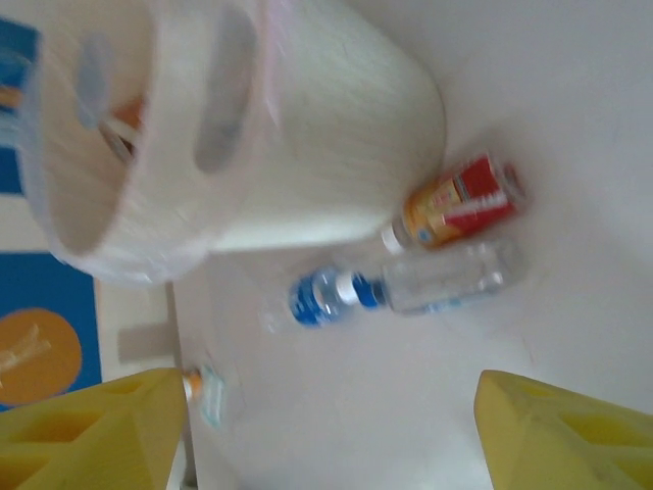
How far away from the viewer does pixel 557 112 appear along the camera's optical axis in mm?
333

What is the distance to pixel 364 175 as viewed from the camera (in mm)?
325

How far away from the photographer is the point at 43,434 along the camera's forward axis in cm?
6.9

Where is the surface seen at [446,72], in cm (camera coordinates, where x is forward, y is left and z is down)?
(40.4, -12.3, -17.4)

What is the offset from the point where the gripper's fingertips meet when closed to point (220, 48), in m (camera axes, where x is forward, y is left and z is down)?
(0.105, 0.053, -0.132)

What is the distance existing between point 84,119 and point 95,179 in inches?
2.26

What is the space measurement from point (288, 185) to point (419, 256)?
157 millimetres

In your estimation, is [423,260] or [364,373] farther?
[364,373]

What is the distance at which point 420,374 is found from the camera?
421mm

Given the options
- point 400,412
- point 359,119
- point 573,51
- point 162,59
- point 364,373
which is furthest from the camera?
point 364,373

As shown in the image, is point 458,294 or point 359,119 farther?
point 458,294

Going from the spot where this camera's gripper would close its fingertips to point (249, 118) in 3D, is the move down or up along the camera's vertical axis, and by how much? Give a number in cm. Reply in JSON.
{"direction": "up", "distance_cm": 10.2}

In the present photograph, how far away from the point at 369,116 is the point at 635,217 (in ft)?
0.694

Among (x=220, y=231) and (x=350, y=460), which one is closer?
(x=220, y=231)

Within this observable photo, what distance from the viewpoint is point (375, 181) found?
34.1 cm

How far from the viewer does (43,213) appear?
328 mm

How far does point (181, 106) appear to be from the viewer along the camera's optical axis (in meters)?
0.188

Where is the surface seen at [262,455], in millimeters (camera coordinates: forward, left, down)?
(611, 95, 323)

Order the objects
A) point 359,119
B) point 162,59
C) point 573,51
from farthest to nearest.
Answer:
point 573,51
point 359,119
point 162,59

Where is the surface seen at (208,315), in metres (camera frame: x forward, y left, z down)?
(0.730, 0.211, 0.129)

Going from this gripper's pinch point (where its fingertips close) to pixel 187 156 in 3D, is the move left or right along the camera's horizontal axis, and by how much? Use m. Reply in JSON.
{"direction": "left", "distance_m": 0.070}

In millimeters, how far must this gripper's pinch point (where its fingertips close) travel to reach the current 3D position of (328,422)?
464

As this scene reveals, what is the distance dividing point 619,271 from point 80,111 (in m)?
0.478

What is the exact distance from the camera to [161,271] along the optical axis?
0.270 meters

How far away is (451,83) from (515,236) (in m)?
0.167

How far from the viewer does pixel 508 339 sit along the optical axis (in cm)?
35.8

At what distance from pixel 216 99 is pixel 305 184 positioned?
0.095 m
